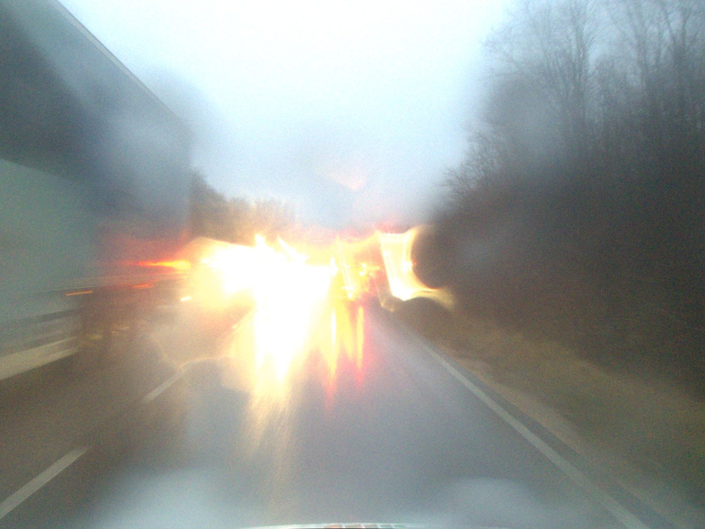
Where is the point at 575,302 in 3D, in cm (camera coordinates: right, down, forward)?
(608, 99, 1946)

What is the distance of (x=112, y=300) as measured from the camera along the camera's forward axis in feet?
29.8

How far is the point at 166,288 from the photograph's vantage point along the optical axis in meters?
12.3

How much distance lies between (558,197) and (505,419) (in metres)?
21.5

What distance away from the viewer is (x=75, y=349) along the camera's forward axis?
803cm

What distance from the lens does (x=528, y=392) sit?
900 centimetres

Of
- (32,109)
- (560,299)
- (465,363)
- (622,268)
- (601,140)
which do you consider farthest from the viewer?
(601,140)

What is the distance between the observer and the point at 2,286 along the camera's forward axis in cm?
611

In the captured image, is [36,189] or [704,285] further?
[704,285]

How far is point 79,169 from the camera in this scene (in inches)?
314

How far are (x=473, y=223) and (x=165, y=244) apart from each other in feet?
88.7

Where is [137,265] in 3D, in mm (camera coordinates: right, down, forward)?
(-3110, 9, 10271)

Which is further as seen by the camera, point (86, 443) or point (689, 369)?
point (689, 369)

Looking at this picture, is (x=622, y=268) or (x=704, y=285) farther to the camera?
(x=622, y=268)

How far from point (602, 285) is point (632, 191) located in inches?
123

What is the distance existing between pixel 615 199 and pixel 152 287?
49.2ft

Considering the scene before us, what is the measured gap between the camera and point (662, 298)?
54.6 feet

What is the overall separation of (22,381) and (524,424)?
4.76 m

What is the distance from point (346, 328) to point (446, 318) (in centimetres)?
966

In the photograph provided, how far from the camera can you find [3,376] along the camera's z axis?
6.28 m

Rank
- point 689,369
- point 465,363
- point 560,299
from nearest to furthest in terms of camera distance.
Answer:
point 465,363
point 689,369
point 560,299

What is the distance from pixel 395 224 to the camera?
241ft

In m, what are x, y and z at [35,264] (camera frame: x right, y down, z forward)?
(-3.01, 0.00, 6.69)
